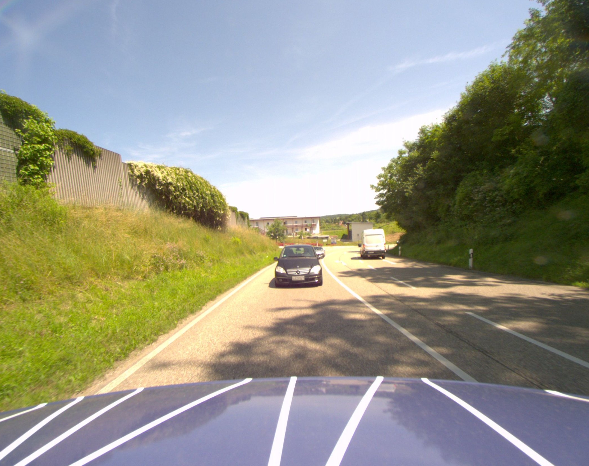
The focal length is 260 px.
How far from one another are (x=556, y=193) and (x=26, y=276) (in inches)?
862

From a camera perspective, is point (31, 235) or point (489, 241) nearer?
point (31, 235)

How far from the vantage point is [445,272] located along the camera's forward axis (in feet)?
41.2

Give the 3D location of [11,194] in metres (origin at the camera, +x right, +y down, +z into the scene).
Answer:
(-8.21, -1.08, 7.48)

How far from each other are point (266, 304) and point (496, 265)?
1170 centimetres

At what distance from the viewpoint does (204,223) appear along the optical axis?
21.5 metres

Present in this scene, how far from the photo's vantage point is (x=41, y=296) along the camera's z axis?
531 cm

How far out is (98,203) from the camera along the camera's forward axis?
13313 millimetres

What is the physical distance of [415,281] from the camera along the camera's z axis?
1008cm

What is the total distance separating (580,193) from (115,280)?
20082 millimetres

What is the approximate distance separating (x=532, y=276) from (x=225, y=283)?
39.9ft

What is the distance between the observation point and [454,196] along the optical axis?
22.8 m

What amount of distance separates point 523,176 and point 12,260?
21324mm

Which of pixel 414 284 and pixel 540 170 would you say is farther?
pixel 540 170

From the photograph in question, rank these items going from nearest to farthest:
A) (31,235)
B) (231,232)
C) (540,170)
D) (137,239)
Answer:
(31,235) → (137,239) → (540,170) → (231,232)

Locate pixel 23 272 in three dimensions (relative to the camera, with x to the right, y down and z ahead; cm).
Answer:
(-591, 87, 552)

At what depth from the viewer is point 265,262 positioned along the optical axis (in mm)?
22407

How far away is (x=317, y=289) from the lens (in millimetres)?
9297

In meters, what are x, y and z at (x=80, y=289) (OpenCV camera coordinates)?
(-5.34, 1.42, 6.28)

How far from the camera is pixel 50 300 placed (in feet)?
17.6

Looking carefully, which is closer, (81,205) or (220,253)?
(81,205)

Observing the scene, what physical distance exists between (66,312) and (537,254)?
15.8m

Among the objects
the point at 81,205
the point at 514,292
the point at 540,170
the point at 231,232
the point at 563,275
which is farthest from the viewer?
the point at 231,232
